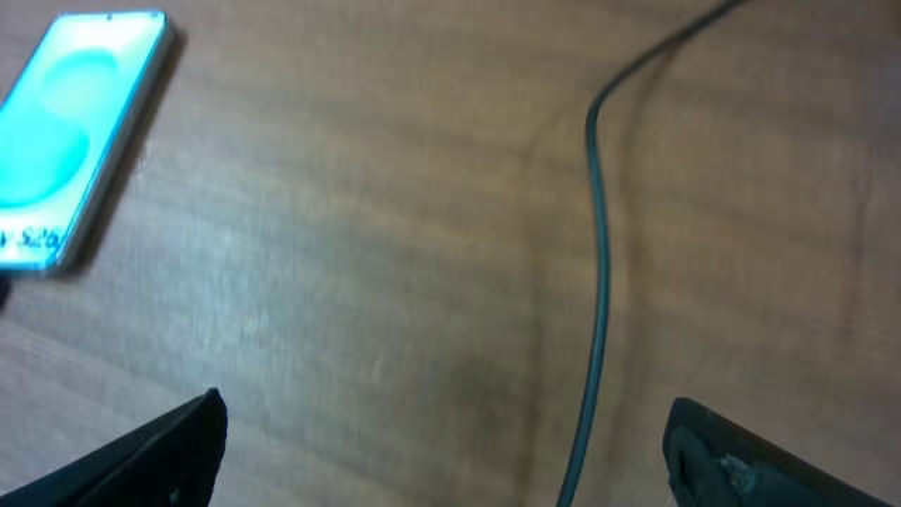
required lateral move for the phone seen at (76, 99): Left.
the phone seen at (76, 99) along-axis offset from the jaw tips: 0.154 metres.
